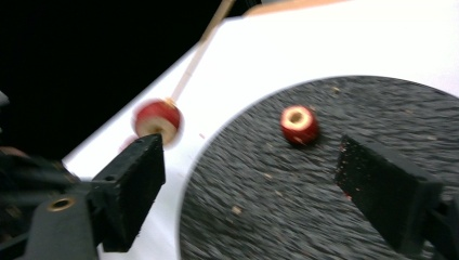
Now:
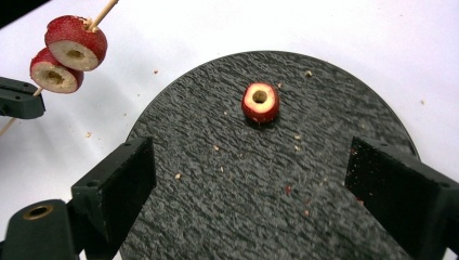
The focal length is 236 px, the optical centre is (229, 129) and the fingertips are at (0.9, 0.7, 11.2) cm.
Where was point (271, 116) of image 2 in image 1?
[311, 132]
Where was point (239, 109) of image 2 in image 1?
[283, 135]
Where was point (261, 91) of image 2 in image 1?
[296, 113]
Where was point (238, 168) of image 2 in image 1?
[289, 187]
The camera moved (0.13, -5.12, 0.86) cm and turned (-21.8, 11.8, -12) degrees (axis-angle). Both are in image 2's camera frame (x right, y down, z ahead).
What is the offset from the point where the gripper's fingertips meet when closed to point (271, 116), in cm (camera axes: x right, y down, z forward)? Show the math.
In image 1: (311, 132)
Lens distortion: small
With the camera's turn undone = (311, 132) rotated by (21.8, -11.8, 12) degrees = (269, 53)
Parallax in y = 53 − 116 = -63 px
Pixels from centre = 53 − 129 = -76 px
Depth = (focal length × move down − pixels from centre × move ahead) / parallax = (236 × (-5.12) − (-76) × 0.86) / (-63) = (-1208.32 − (-65.36)) / (-63) = -1142.96 / (-63) = 18.1 cm
Right of the camera = (x − centre x) × depth / focal length = (271 − 229) × 18.1 / 236 = 3.2 cm
Down from the camera = (y − centre y) × depth / focal length = (116 − 129) × 18.1 / 236 = -1.0 cm
Offset = (right, down, depth) − fingertips = (3.2, -1.0, 18.1) − (0.9, 0.7, 11.2) = (2.3, -1.7, 6.9) cm
Between the fingers? no
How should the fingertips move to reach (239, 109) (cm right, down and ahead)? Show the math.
In image 1: (283, 135)
Lens distortion: small
With the camera's turn undone = (283, 135) rotated by (21.8, -11.8, 12) degrees = (242, 50)
Parallax in y = 50 − 109 = -59 px
Pixels from centre = 50 − 129 = -79 px
Depth = (focal length × move down − pixels from centre × move ahead) / parallax = (236 × (-5.12) − (-79) × 0.86) / (-59) = (-1208.32 − (-67.94)) / (-59) = -1140.38 / (-59) = 19.3 cm
Right of the camera = (x − centre x) × depth / focal length = (239 − 229) × 19.3 / 236 = 0.8 cm
Down from the camera = (y − centre y) × depth / focal length = (109 − 129) × 19.3 / 236 = -1.6 cm
Offset = (right, down, depth) − fingertips = (0.8, -1.6, 19.3) − (0.9, 0.7, 11.2) = (-0.1, -2.3, 8.1) cm
Between the fingers? no
